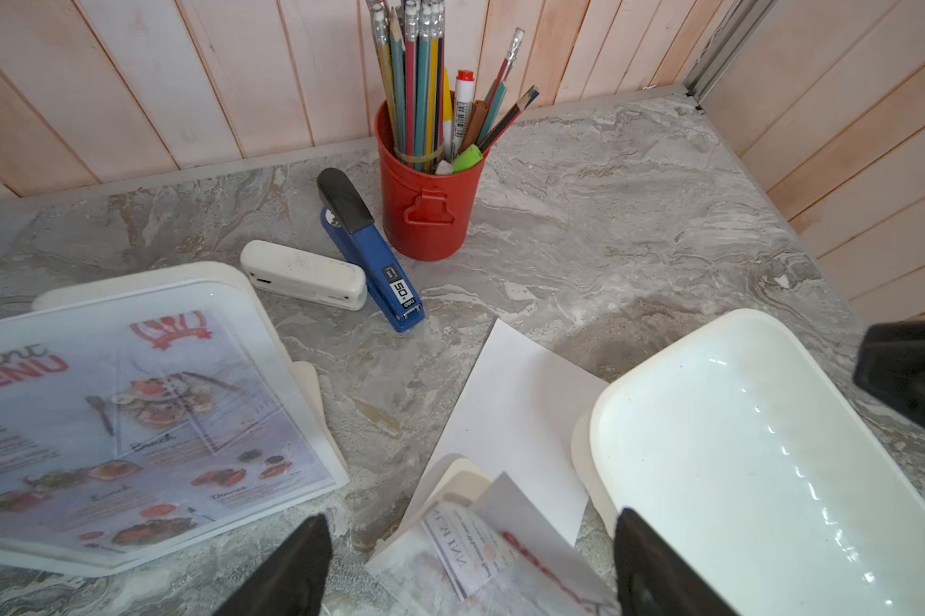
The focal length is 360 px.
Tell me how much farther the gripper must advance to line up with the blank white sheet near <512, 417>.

195 mm

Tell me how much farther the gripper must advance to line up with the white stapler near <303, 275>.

226 mm

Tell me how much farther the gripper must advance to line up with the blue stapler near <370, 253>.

244 mm

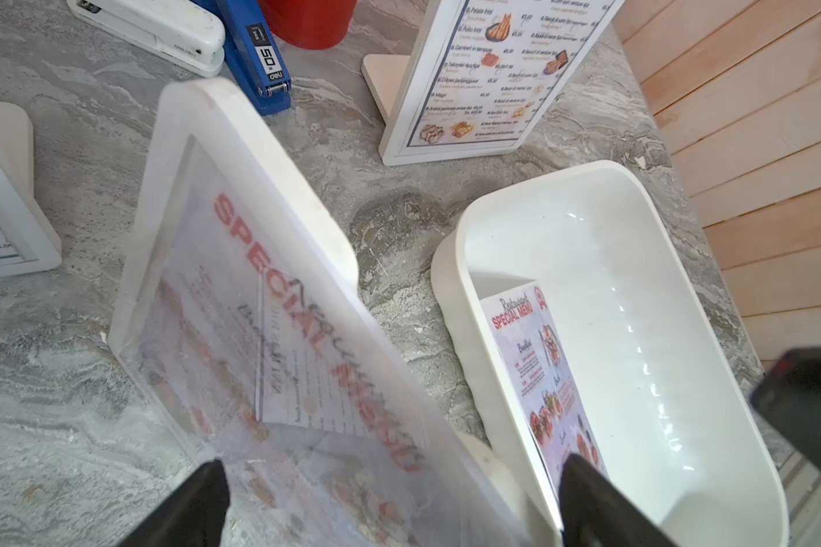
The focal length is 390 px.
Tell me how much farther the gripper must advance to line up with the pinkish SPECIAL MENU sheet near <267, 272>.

21 mm

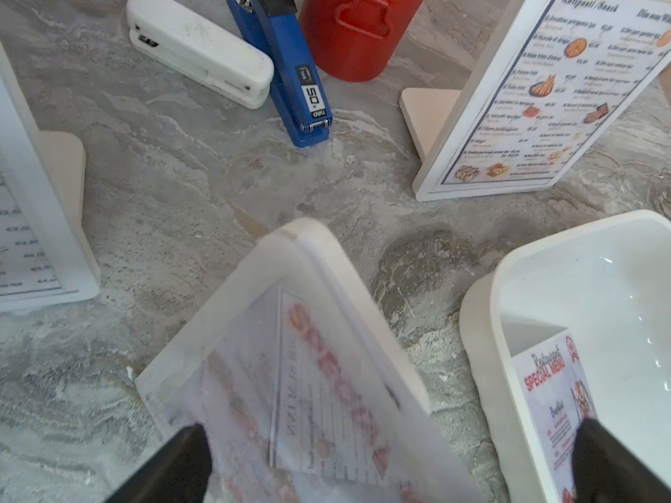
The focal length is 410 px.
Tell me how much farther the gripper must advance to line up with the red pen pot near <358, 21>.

275 mm

